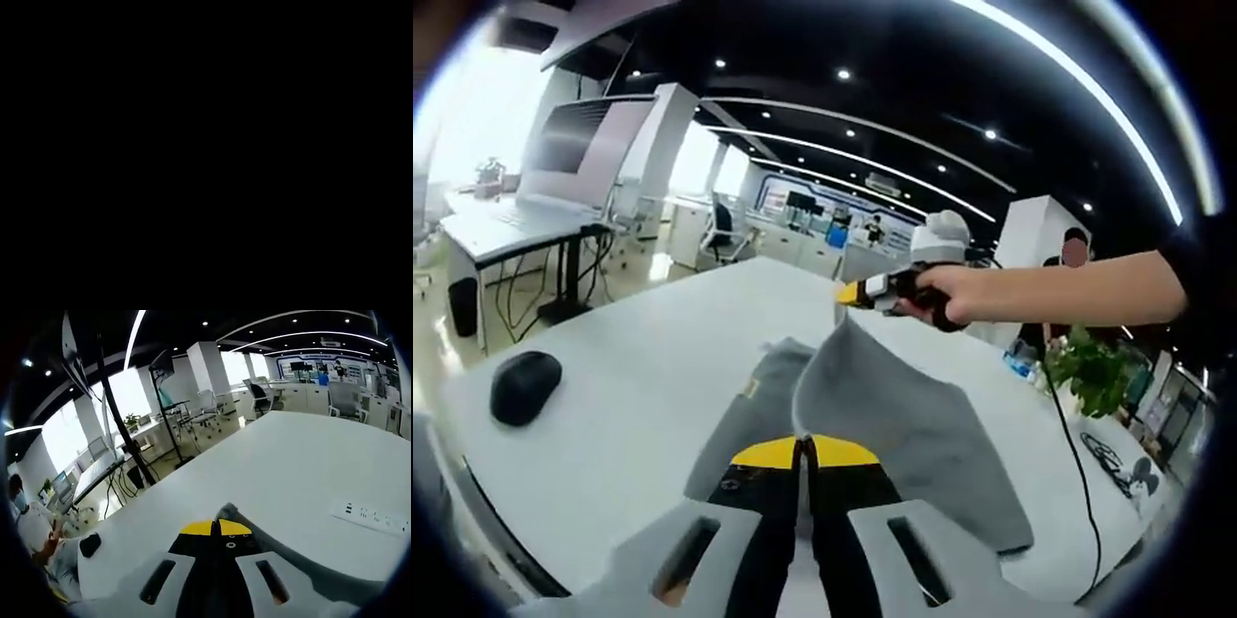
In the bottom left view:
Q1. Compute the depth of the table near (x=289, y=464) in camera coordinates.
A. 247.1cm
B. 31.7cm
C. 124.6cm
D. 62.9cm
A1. B

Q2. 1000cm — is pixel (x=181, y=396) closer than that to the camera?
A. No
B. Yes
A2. B

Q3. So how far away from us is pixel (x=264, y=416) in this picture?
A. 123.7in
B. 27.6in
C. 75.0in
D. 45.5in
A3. B

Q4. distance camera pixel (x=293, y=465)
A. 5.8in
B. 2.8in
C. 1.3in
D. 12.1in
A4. D

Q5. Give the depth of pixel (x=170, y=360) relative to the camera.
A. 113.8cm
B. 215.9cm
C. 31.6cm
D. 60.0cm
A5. A

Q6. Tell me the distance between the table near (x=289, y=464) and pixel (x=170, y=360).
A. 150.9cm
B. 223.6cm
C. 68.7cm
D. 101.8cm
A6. A

